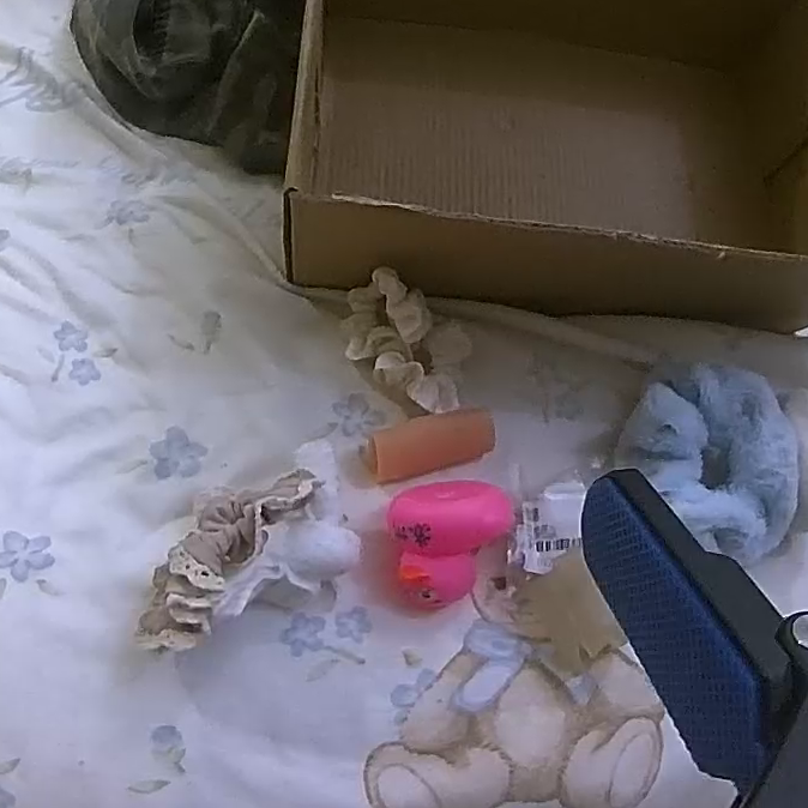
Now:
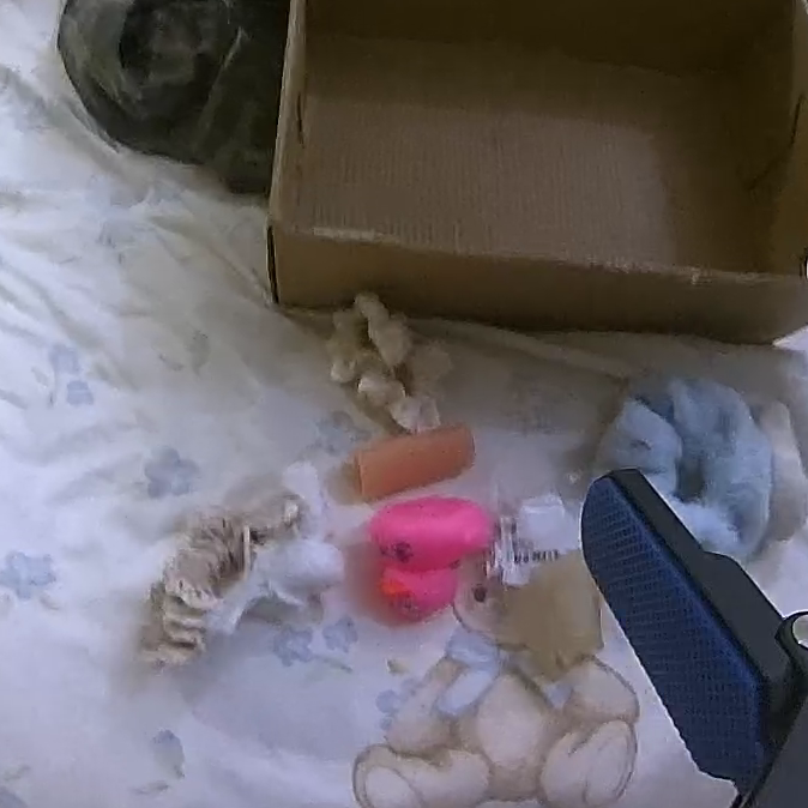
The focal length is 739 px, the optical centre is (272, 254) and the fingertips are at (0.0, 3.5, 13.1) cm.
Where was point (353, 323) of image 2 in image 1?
[369, 301]
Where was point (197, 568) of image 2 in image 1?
[204, 548]
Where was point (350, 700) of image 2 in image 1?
[362, 694]
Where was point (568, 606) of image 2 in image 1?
[592, 596]
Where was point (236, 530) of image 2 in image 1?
[246, 510]
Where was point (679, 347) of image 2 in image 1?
[702, 332]
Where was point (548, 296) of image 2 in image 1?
[569, 277]
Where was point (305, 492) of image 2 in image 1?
[319, 470]
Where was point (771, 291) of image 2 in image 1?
[797, 271]
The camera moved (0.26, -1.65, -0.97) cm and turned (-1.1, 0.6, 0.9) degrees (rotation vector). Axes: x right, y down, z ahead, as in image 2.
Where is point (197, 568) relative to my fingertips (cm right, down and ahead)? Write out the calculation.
In image 1: (204, 548)
Lens distortion: too large to triangulate
Depth by eye: about 23.3 cm
Right of the camera: about -2.5 cm
Down from the camera: about 10.6 cm
Offset = (right, down, depth) - fingertips = (-2.5, 10.6, 23.3) - (0.0, 3.5, 13.1) = (-2.5, 7.1, 10.2) cm
Between the fingers? no
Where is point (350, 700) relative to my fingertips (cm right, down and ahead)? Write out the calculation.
In image 1: (362, 694)
Lens distortion: too large to triangulate
Depth by eye: about 23.4 cm
Right of the camera: about 2.9 cm
Down from the camera: about 16.3 cm
Offset = (right, down, depth) - fingertips = (2.9, 16.3, 23.4) - (0.0, 3.5, 13.1) = (2.9, 12.8, 10.3) cm
Between the fingers? no
